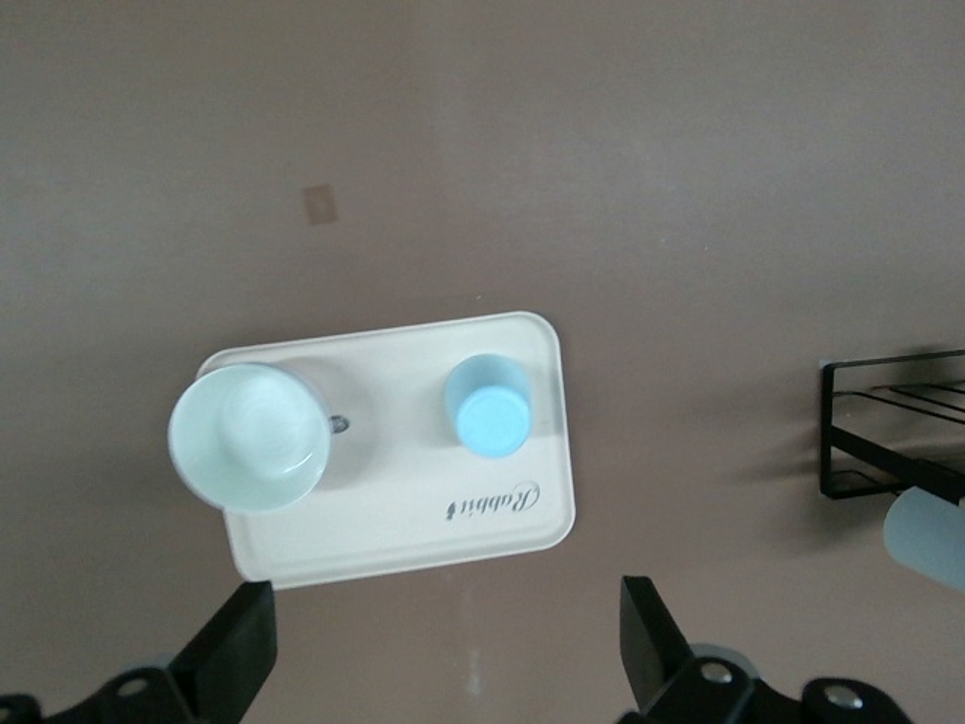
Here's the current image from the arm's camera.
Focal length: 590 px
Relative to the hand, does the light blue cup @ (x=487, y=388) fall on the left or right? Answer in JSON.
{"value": "right"}
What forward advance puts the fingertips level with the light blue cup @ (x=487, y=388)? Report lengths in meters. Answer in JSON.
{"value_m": 0.267}
